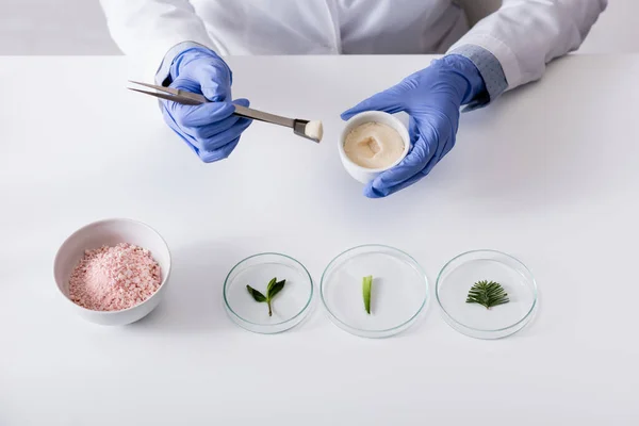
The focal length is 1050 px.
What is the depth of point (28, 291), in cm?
93.5
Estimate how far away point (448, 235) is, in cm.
97.3
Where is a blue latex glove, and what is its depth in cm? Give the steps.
Position in the image: (425, 117)
Opposite edges: (375, 197), (461, 56)
Size in pixels = sqrt((461 - 375)^2 + (197 - 56)^2) = 165 px
Actual size ≈ 16.0 cm
Distance from the camera = focal length * actual size / size in pixels = 1050 * 16.0 / 165 = 101.8 cm
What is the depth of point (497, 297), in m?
0.937
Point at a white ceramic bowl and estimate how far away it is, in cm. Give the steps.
Position in the image: (111, 239)
Opposite edges: (53, 273), (169, 255)
Size in pixels = sqrt((169 - 53)^2 + (273 - 255)^2) = 117 px
Actual size ≈ 10.4 cm
Distance from the camera = focal length * actual size / size in pixels = 1050 * 10.4 / 117 = 93.3 cm
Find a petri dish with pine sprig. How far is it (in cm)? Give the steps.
Position in the image: (486, 294)
Opposite edges: (436, 284), (537, 304)
Size in pixels = sqrt((537 - 436)^2 + (304 - 284)^2) = 103 px
Actual size ≈ 9.2 cm
Distance from the camera = focal length * actual size / size in pixels = 1050 * 9.2 / 103 = 93.8 cm
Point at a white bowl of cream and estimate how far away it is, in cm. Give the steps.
Position in the image: (373, 144)
Opposite edges: (345, 168), (400, 121)
Size in pixels = sqrt((400 - 345)^2 + (168 - 121)^2) = 72 px
Actual size ≈ 6.8 cm
Distance from the camera = focal length * actual size / size in pixels = 1050 * 6.8 / 72 = 99.2 cm
